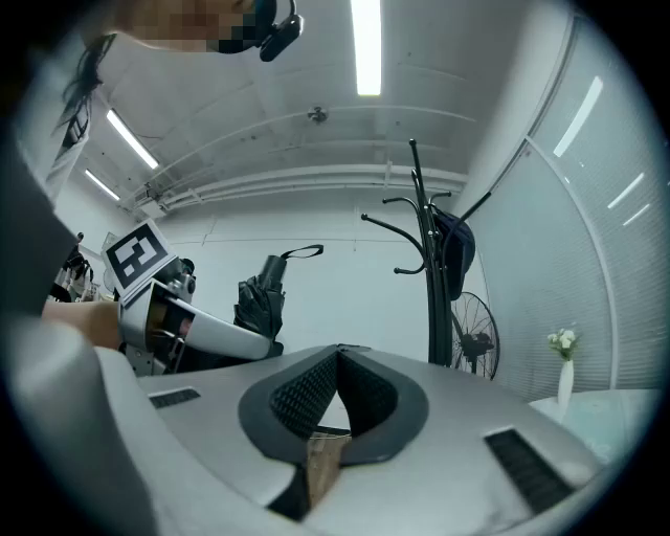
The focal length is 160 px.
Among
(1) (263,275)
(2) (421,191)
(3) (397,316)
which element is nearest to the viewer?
(1) (263,275)

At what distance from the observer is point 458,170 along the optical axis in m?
1.650

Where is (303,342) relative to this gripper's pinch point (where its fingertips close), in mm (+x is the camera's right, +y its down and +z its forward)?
(-332, 739, 1395)

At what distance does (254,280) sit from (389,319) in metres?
1.611

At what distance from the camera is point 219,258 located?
2.080m

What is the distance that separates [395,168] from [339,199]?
2.935ft

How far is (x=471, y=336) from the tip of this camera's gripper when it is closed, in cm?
137.3

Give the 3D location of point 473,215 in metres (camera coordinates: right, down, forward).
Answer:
(1.664, -0.610, 1.509)

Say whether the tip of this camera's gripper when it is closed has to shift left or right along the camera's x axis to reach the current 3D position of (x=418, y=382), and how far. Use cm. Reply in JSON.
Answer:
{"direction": "right", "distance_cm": 4.3}

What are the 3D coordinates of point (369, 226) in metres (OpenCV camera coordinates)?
(0.436, -0.517, 2.043)

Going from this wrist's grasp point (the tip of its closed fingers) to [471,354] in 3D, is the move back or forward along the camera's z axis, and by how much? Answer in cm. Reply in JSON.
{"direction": "forward", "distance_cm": 75.5}

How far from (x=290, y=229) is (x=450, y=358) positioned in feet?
7.118

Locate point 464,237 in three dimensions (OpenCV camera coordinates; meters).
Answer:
(0.375, -0.083, 0.385)

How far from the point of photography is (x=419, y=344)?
1423 millimetres

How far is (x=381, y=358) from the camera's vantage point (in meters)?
0.085

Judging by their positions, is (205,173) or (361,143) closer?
(361,143)

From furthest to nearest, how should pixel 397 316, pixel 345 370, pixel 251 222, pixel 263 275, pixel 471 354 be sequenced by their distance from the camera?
1. pixel 251 222
2. pixel 397 316
3. pixel 471 354
4. pixel 263 275
5. pixel 345 370

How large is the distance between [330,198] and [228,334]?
235.4cm

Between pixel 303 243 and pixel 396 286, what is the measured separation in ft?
4.150

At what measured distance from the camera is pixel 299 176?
5.931ft

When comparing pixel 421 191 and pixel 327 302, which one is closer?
pixel 421 191

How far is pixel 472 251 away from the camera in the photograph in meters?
0.386

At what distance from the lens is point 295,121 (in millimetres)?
1733

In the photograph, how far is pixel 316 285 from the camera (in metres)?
1.761

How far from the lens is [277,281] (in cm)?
20.2

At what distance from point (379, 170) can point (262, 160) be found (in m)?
1.951
